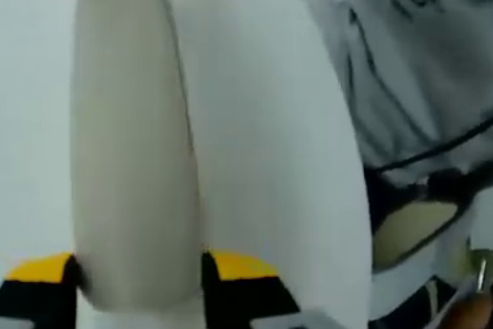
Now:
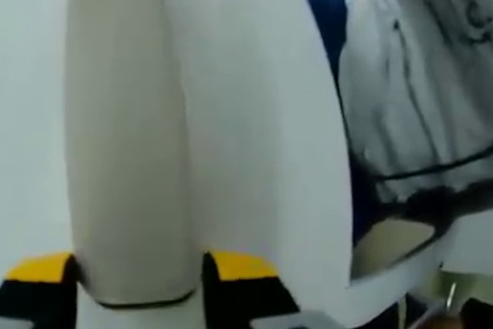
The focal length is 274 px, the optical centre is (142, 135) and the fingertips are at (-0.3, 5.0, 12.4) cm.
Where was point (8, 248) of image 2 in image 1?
[13, 254]
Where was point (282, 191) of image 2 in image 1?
[294, 189]
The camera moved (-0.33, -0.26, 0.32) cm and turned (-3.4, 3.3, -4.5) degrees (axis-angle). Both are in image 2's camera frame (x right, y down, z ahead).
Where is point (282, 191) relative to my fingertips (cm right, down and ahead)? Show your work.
Match in image 1: (294, 189)
Lens distortion: too large to triangulate
Depth ≈ 13.9 cm
Right of the camera ≈ 8.0 cm
Down from the camera ≈ 3.2 cm
Offset = (right, down, depth) − fingertips = (8.0, 3.2, 13.9) − (-0.3, 5.0, 12.4) = (8.3, -1.8, 1.5) cm
Would closing now pinch that exact spot? no
